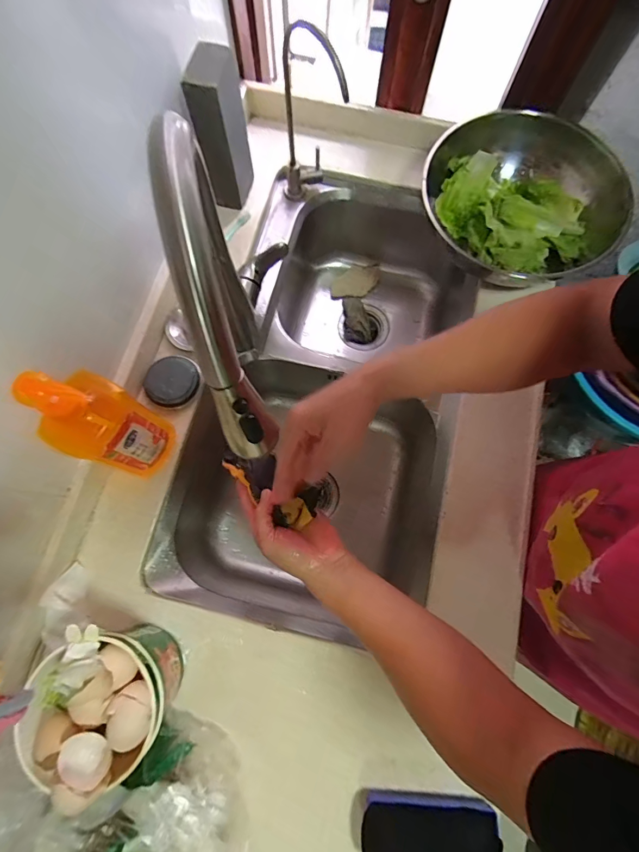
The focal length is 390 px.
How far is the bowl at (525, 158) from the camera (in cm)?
64.6
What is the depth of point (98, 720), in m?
0.359
